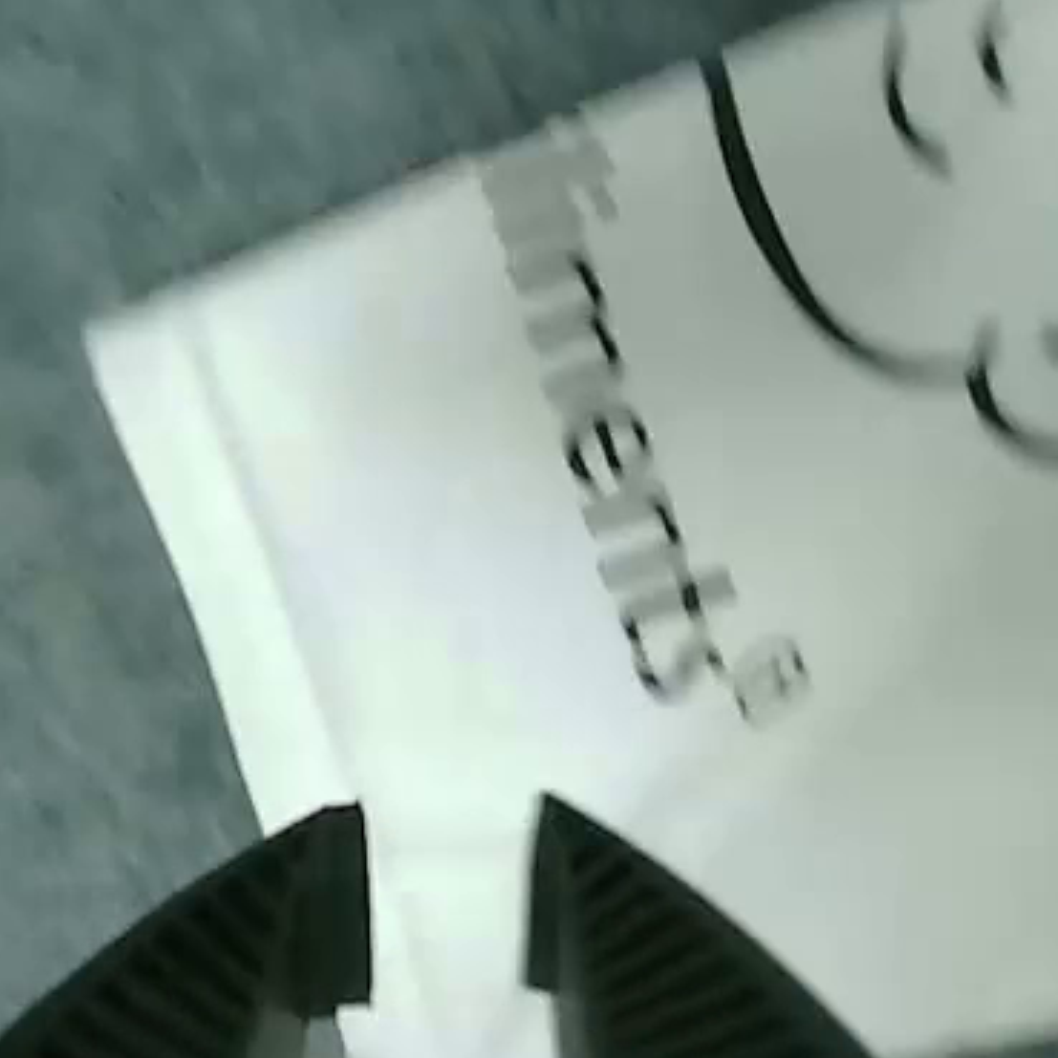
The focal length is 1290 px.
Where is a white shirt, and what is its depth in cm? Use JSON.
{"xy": [907, 649], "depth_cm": 20.1}
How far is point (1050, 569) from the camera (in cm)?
19.6
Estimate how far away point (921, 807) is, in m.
0.203
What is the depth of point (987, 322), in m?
0.194
